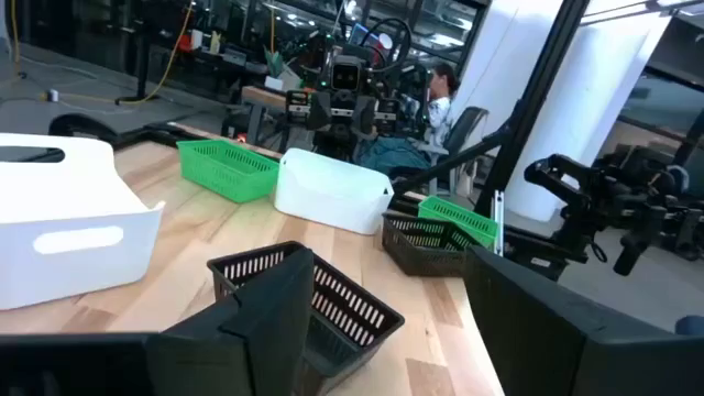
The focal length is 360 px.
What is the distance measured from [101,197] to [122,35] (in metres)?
4.640

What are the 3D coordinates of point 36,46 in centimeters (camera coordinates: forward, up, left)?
(401.9, 177.0, 362.5)

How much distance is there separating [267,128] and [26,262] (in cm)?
209.2

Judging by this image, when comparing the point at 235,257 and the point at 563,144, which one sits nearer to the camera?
the point at 235,257

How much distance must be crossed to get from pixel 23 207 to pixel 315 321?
13.92 inches

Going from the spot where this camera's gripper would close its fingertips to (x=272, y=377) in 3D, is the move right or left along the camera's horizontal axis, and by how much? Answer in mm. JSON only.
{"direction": "left", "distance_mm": 27}

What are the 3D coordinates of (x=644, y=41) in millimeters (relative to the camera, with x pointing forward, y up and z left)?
(3218, 1470, -2638)

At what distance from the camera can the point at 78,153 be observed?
1.356ft

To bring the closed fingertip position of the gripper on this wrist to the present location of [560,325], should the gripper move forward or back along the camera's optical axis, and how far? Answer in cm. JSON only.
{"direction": "back", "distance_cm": 4.6}

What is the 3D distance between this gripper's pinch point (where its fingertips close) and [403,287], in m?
0.415

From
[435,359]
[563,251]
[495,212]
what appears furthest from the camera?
[563,251]

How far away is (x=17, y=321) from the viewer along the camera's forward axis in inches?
10.63

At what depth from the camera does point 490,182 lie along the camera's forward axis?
31.68 inches

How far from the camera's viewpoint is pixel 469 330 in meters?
0.462

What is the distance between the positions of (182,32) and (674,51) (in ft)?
16.390

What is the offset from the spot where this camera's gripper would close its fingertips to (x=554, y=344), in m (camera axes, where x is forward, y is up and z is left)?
(-0.045, -0.007, -0.027)

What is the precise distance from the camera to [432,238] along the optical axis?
0.646 metres

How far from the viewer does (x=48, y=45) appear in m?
4.038

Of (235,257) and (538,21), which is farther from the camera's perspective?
(538,21)

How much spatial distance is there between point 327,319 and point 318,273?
0.161ft

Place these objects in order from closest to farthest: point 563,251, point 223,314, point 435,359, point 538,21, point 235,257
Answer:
point 223,314 → point 235,257 → point 435,359 → point 563,251 → point 538,21

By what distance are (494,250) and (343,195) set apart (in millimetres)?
331

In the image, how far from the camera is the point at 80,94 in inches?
141.80

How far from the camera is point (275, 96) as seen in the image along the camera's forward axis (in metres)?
2.026

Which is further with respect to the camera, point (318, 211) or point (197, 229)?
point (318, 211)

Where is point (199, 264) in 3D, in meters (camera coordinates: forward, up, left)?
(0.406, -0.071, 0.178)

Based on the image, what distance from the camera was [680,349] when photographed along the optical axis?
0.043m
